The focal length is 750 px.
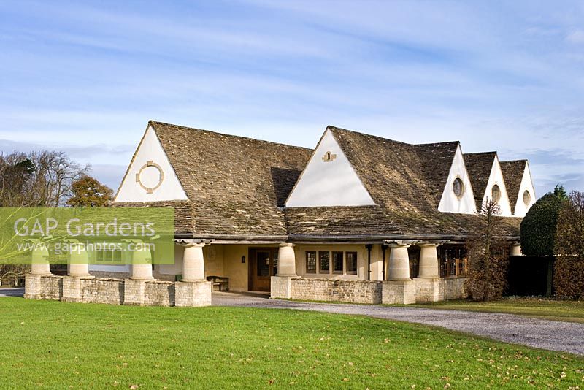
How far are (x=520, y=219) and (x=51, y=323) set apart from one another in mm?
29310

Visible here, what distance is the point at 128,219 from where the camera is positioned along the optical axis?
30.6 meters

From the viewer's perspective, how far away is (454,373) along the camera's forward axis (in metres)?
13.9

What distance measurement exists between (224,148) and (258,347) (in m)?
19.7

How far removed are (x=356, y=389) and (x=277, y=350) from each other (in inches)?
154

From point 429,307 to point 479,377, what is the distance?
41.2 feet

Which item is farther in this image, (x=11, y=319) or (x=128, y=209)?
(x=128, y=209)

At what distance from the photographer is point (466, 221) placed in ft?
115

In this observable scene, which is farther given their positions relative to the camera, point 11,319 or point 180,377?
point 11,319

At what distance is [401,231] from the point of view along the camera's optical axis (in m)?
28.1

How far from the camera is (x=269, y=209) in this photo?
1286 inches

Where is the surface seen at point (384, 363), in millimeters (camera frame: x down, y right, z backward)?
(3340, 1833, -14789)

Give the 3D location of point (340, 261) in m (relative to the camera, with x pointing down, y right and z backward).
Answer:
(2.80, 2.06, -31.62)

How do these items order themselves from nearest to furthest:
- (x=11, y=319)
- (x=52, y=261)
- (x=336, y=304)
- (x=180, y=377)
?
1. (x=180, y=377)
2. (x=11, y=319)
3. (x=336, y=304)
4. (x=52, y=261)

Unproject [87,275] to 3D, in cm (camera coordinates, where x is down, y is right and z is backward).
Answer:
(328, -830, -3030)

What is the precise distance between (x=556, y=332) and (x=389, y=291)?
835cm

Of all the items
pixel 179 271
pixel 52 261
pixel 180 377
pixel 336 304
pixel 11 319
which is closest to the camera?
pixel 180 377

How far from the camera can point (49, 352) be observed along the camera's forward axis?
52.8 feet

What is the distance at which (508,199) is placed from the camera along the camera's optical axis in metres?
42.7

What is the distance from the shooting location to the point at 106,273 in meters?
34.7

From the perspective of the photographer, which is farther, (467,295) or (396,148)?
(396,148)

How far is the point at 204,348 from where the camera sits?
1644 cm

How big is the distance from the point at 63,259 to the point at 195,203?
12350 millimetres
